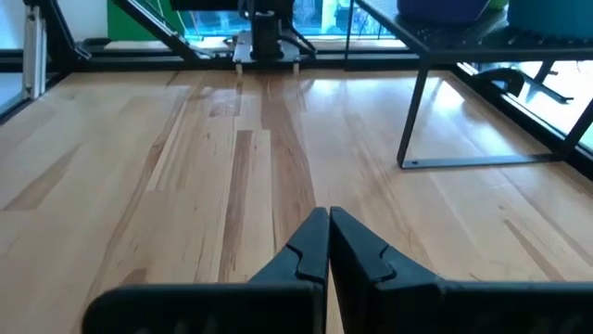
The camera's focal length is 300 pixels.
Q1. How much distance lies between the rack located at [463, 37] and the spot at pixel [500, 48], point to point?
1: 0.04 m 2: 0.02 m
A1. 1

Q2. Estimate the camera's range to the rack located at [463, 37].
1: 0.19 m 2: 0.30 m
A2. 2

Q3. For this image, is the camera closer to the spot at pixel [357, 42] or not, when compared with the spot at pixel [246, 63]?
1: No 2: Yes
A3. 1

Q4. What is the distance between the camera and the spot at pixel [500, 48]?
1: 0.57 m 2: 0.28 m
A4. 2

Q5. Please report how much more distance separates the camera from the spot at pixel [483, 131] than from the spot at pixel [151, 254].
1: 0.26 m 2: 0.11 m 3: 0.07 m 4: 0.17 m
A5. 4

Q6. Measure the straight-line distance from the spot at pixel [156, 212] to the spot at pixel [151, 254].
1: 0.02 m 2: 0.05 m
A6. 2

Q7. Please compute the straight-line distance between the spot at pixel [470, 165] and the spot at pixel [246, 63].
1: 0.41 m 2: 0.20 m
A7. 1

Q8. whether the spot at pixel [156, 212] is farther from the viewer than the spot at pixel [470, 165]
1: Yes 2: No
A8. 2

